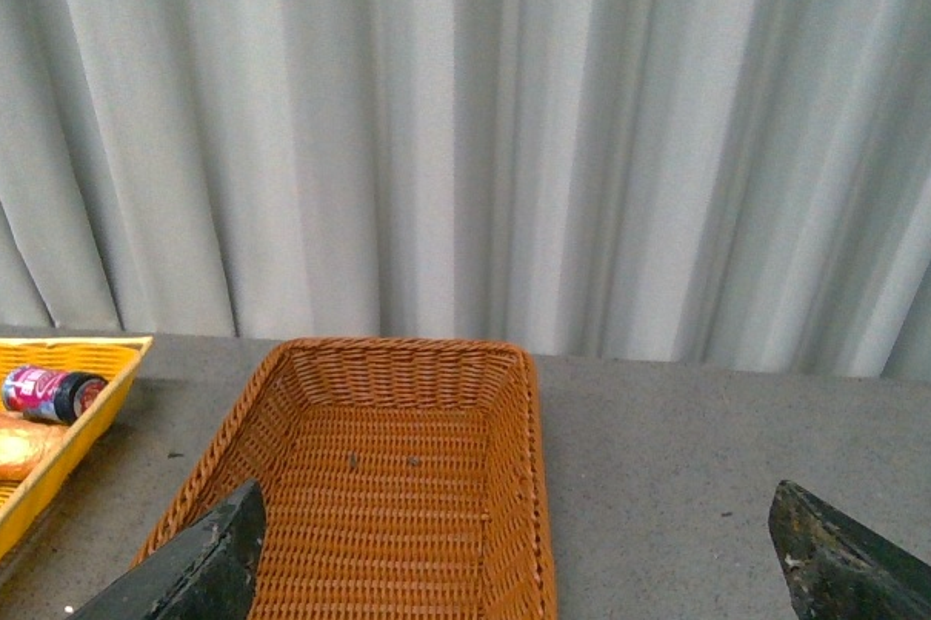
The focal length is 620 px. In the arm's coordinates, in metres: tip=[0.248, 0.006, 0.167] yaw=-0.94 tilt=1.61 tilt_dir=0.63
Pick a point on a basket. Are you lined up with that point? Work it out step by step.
Basket: at (517, 596)
Spot straight below the gripper: below the picture
Gap right in the picture ≈ 0.025 m
Gap up in the picture ≈ 0.177 m
Picture right, in the arm's axes = (cos(yaw), sin(yaw)) = (cos(-0.94), sin(-0.94)) = (0.590, -0.808)
Picture up, in the arm's axes = (-sin(yaw), cos(yaw)) = (0.808, 0.590)
Move = gap right · picture right + gap up · picture up = 0.025 · (0.590, -0.808) + 0.177 · (0.808, 0.590) = (0.158, 0.084) m
New position = tip + move = (0.248, 0.006) + (0.158, 0.084) = (0.406, 0.090) m
Distance to move = √(0.158² + 0.084²) = 0.179 m
Lined up (within 0.02 m)? 0.179 ≥ 0.02, so no
